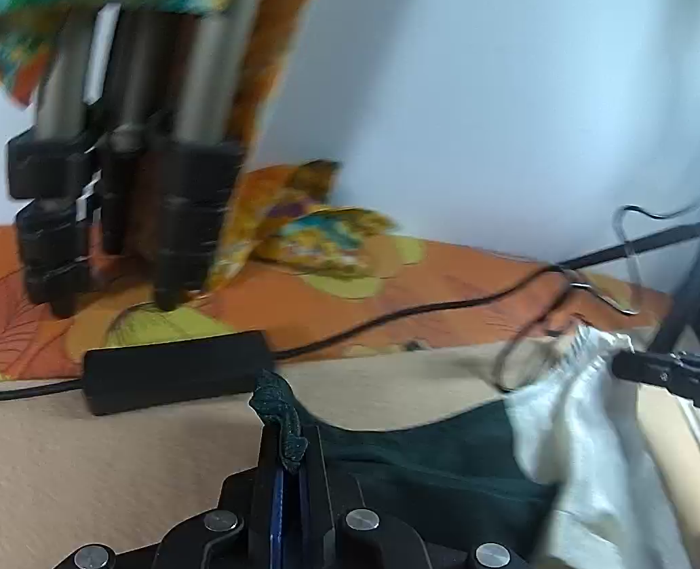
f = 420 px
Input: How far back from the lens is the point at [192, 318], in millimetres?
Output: 162 millimetres
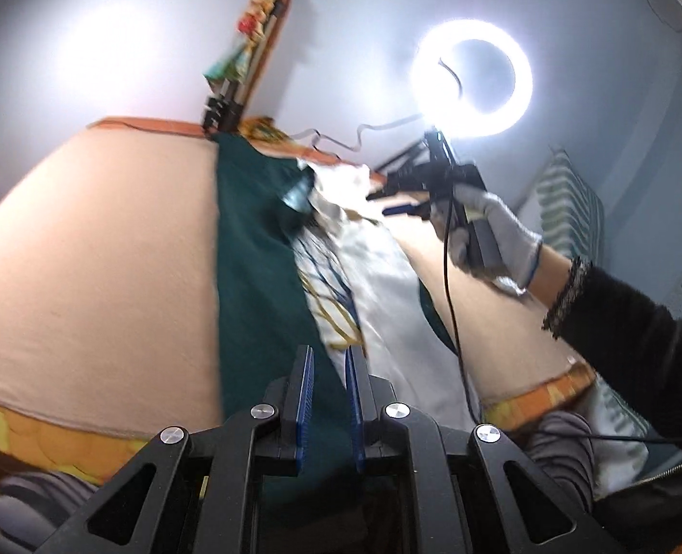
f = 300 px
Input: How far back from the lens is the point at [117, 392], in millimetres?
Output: 140 millimetres
